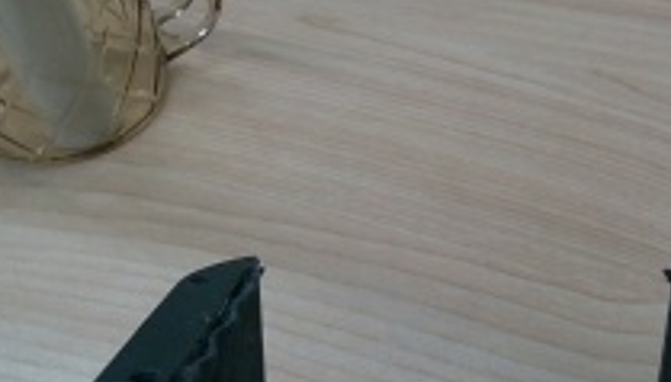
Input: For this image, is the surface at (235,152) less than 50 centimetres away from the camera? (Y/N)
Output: Y
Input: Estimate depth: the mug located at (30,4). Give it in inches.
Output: 8.2 inches
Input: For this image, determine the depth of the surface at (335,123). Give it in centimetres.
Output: 24.2 centimetres
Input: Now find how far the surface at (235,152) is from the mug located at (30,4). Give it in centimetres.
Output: 7.1 centimetres
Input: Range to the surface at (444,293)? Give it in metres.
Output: 0.189 metres
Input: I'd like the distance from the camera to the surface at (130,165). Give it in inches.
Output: 9.4 inches
